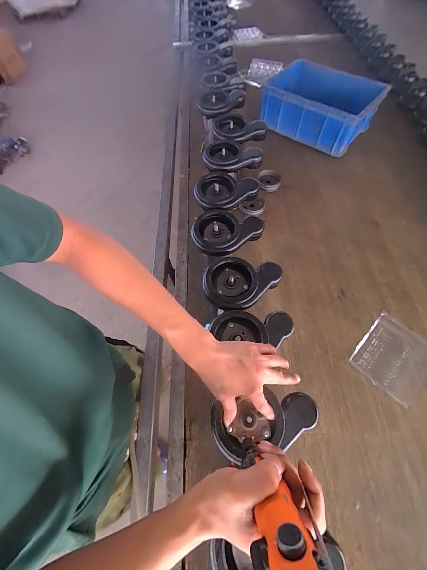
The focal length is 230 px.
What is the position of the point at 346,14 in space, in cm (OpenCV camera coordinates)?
(92.7, -188.1, 157.8)

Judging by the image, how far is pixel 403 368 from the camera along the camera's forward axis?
1.842 ft

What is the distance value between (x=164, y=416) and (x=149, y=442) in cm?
73.5

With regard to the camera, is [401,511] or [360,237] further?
[360,237]

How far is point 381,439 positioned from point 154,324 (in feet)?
1.815

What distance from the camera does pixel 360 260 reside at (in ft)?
2.269

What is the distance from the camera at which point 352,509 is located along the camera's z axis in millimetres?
450

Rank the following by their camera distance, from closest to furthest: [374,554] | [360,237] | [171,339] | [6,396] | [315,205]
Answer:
[6,396] → [171,339] → [374,554] → [360,237] → [315,205]

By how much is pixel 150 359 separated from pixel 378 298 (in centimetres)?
65.1

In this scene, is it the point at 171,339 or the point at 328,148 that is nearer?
the point at 171,339

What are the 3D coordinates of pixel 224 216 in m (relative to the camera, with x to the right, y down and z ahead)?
(0.027, -0.166, 0.552)

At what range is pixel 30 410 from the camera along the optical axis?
0.238 metres

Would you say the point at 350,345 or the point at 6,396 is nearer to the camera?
the point at 6,396

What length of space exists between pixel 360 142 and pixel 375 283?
82.9cm

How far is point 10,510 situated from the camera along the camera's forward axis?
0.233m

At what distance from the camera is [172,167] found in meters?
0.931

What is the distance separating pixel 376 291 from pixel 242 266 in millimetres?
433

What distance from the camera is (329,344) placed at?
0.590 metres

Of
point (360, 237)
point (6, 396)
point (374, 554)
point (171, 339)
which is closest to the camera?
point (6, 396)

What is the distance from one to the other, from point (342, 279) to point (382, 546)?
0.564m

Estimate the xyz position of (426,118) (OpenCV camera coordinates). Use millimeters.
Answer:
(947, -741, 1007)

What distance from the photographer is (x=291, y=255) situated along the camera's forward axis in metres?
0.715

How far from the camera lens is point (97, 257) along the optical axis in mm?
306
